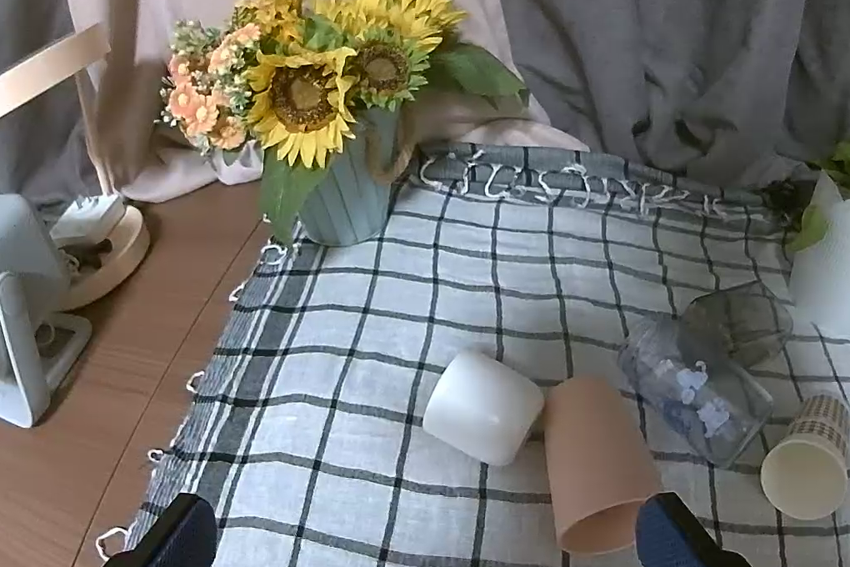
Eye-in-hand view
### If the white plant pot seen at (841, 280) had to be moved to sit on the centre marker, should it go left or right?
Left

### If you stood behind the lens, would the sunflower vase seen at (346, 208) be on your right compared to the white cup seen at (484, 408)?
No

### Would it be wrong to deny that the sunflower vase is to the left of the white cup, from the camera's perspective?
Yes

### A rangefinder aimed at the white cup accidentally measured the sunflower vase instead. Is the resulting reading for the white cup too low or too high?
Too high

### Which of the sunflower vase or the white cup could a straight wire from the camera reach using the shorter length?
The white cup

